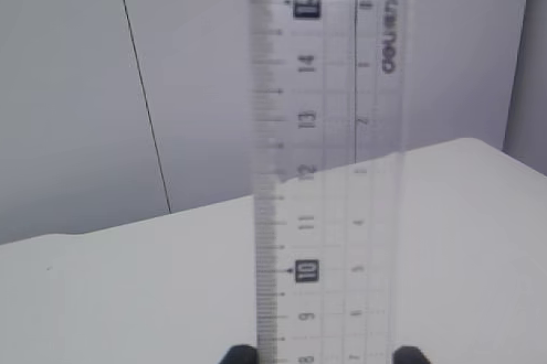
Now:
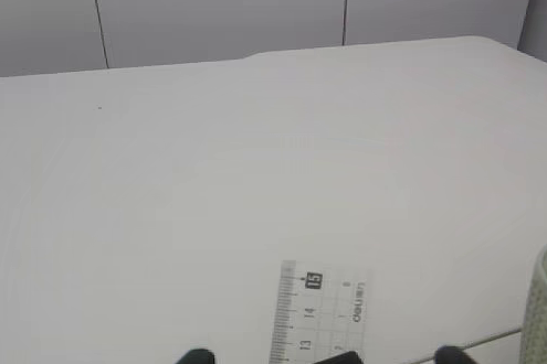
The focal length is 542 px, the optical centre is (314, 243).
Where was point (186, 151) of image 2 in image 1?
[251, 301]
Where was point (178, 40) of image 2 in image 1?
[224, 177]
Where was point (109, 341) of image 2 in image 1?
out of view
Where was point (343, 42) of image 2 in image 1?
[356, 158]
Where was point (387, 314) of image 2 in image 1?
out of view
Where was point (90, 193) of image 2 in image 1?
[190, 351]
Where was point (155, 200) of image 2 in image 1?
hidden
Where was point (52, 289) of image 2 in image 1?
out of view
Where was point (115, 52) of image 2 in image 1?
[175, 193]
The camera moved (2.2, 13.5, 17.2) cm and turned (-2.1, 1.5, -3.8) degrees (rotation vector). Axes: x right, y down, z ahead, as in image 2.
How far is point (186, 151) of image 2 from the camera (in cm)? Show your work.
In image 1: (251, 301)
Lens distortion: small
Corrected for the turn = (251, 301) rotated by (2.1, -1.5, 3.8) degrees = (234, 276)
Shift in y = 276 - 151 = 125 px
Pixels from centre = 276 - 243 = 33 px
Depth = (focal length × move down - pixels from centre × move ahead) / shift = (542 × 13.5 - 33 × 17.2) / 125 = (7317 - 567.6) / 125 = 6749.4 / 125 = 54.0 cm
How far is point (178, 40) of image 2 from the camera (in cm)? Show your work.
In image 1: (224, 177)
Lens distortion: small
Corrected for the turn = (224, 177) rotated by (2.1, -1.5, 3.8) degrees = (214, 150)
Shift in y = 150 - 40 = 110 px
Pixels from centre = 150 - 243 = -93 px
Depth = (focal length × move down - pixels from centre × move ahead) / shift = (542 × 13.5 - (-93) × 17.2) / 110 = (7317 - (-1599.6)) / 110 = 8916.6 / 110 = 81.1 cm
